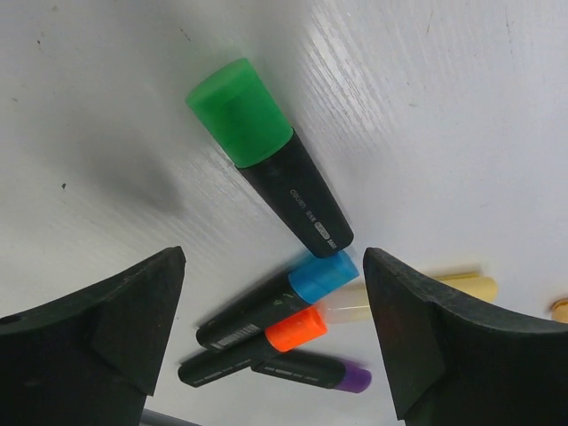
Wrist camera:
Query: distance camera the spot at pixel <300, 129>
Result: About 0.143m from the camera.
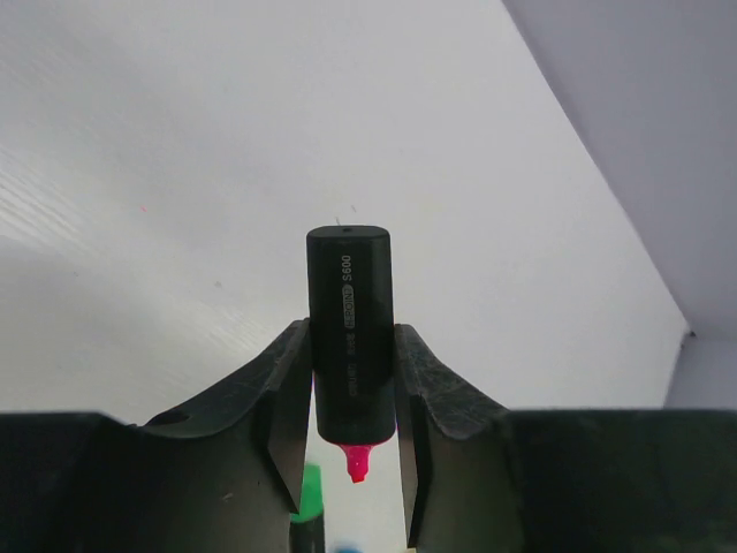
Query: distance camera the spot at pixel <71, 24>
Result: About 0.233m from the camera.
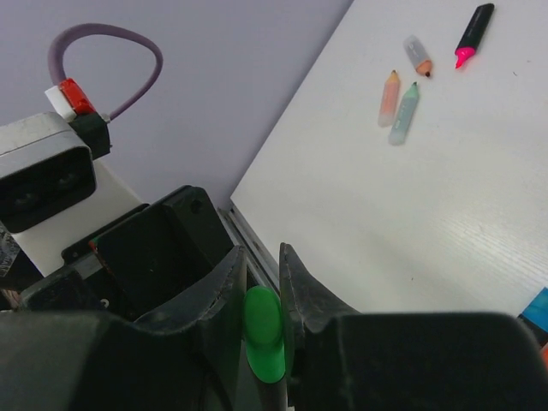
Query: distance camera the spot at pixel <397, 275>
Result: About 0.418m from the camera.
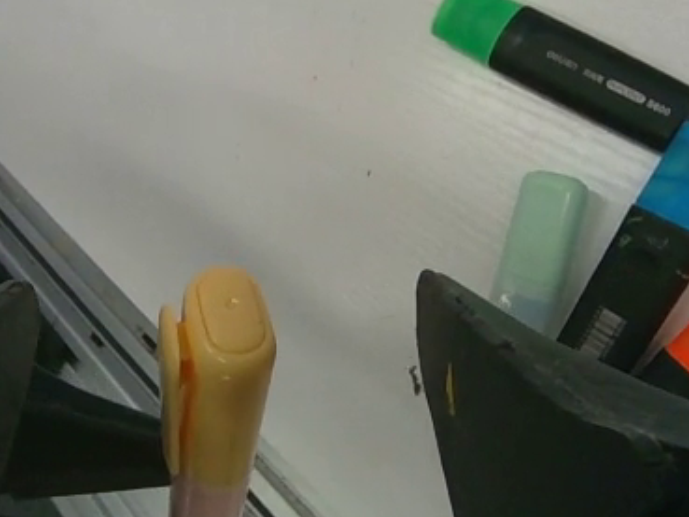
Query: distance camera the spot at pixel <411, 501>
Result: About 0.312m from the camera.
